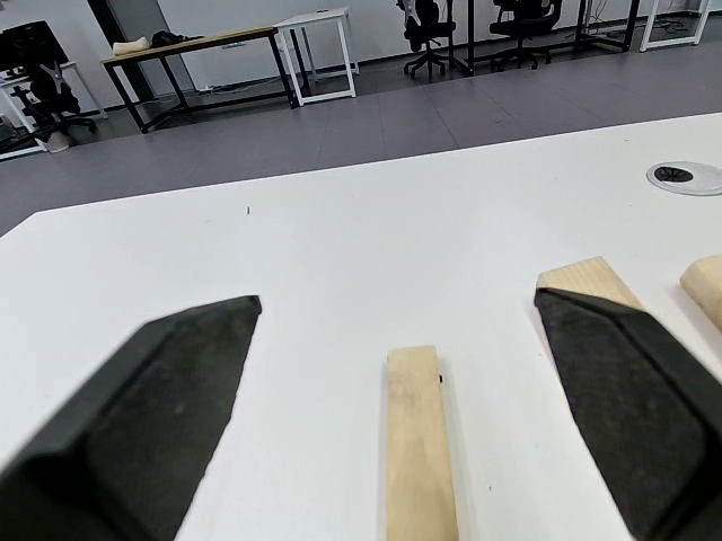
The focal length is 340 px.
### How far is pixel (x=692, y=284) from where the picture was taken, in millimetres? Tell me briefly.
Estimated at 230 mm.

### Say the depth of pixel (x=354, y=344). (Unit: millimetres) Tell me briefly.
244 mm.

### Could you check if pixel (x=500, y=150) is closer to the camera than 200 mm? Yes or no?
No.

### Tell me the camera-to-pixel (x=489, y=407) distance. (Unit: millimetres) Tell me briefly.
About 192 mm.

